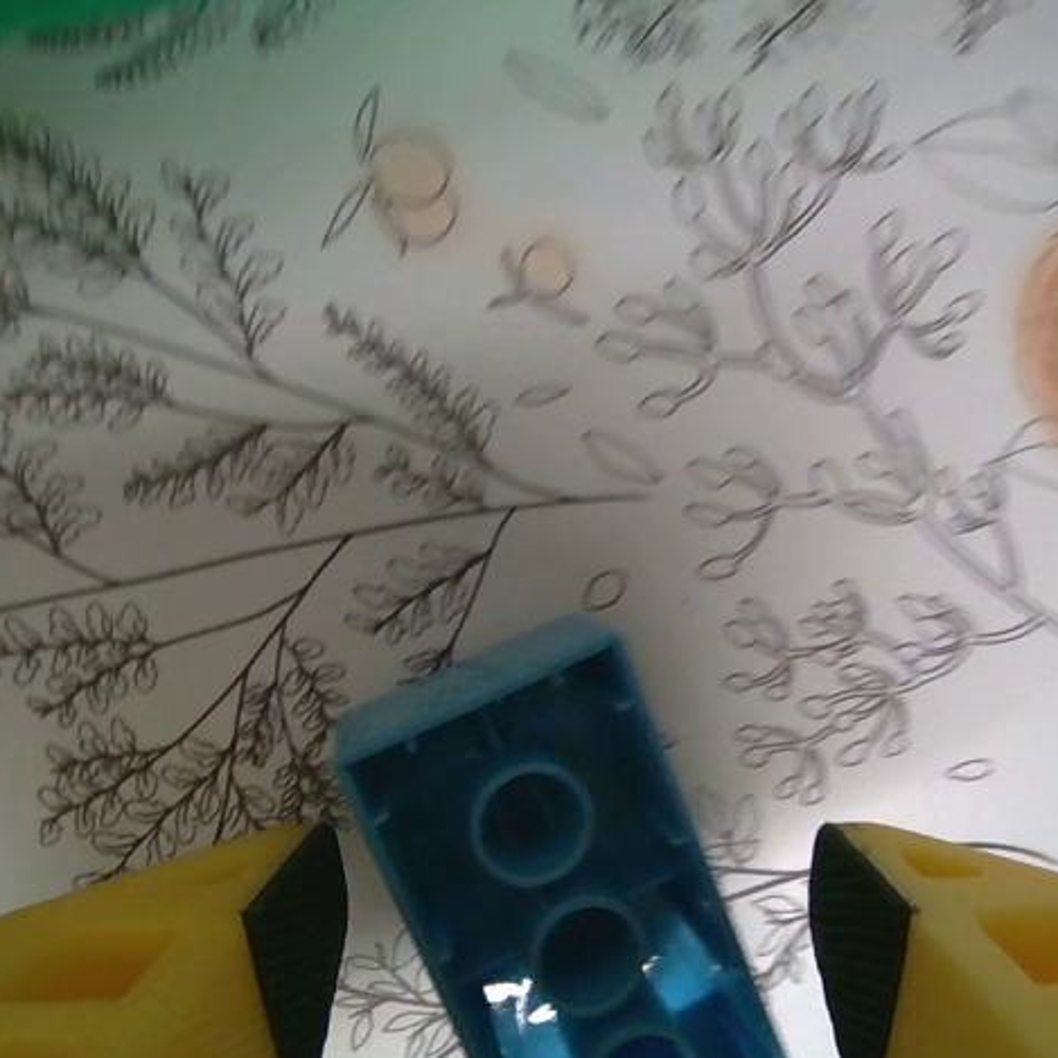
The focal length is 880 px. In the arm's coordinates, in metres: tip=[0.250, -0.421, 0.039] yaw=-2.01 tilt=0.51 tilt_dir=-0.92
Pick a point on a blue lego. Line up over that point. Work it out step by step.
Blue lego: pixel (556, 867)
Going straight down, the gripper lands at: (578, 863)
Gap right in the picture ≈ -0.004 m
Gap up in the picture ≈ 0.001 m
Picture right, in the arm's axes = (cos(yaw), sin(yaw)) = (cos(-2.01), sin(-2.01)) = (-0.425, -0.905)
Picture up, in the arm's axes = (-sin(yaw), cos(yaw)) = (0.905, -0.425)
Move = gap right × picture right + gap up × picture up = -0.004 × (-0.425, -0.905) + 0.001 × (0.905, -0.425) = (0.003, 0.003) m
Goal = tip + move = (0.250, -0.421) + (0.003, 0.003) = (0.253, -0.418) m
Distance to move = √(0.003² + 0.003²) = 0.004 m
Lined up to begin with (within 0.02 m)? 0.004 < 0.02, so yes
